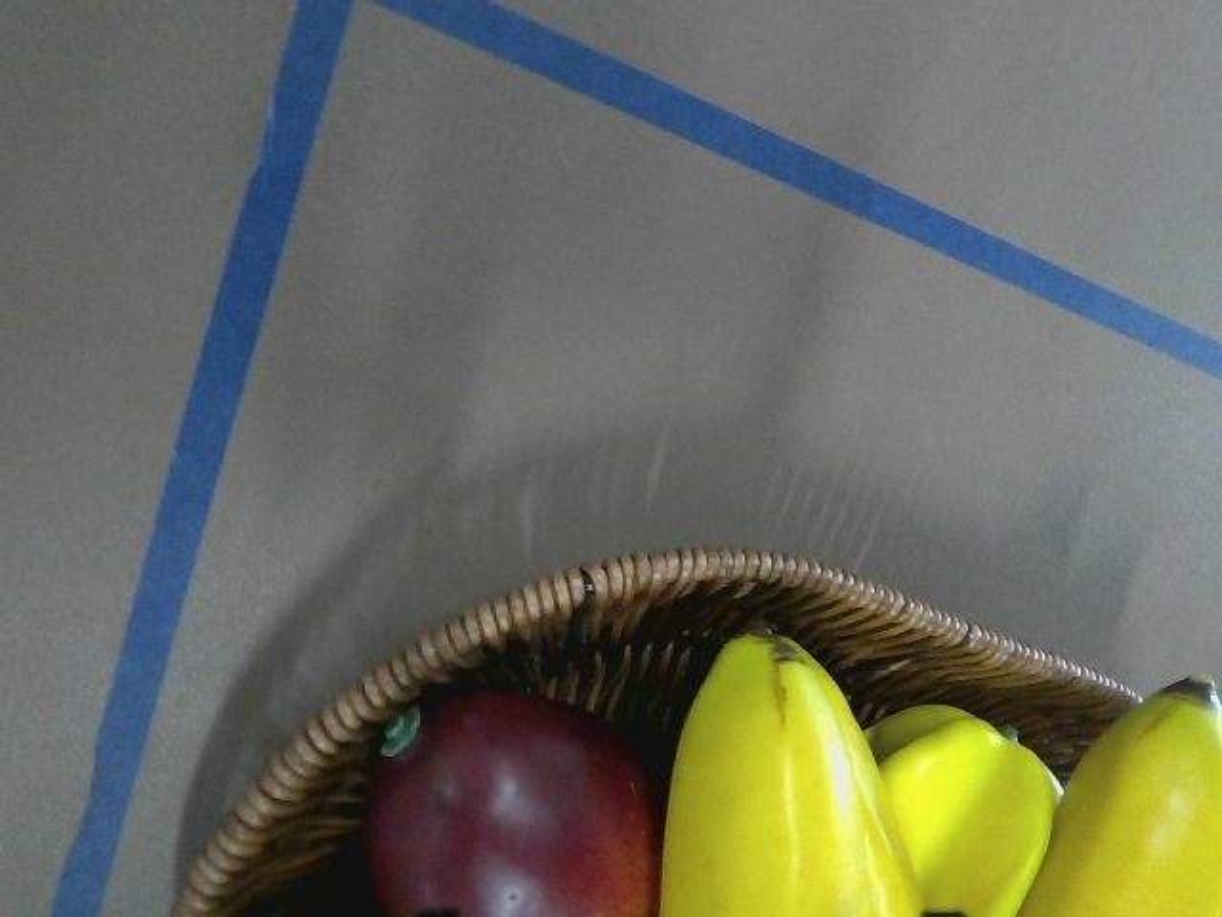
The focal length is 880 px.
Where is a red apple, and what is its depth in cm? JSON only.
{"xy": [516, 810], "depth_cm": 17.6}
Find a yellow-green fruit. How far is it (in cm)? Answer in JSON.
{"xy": [974, 793], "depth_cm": 22.3}
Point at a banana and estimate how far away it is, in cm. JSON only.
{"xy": [778, 810], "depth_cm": 17.0}
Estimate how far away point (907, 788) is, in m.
0.222
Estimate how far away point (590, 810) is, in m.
0.182
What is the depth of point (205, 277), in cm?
18.7
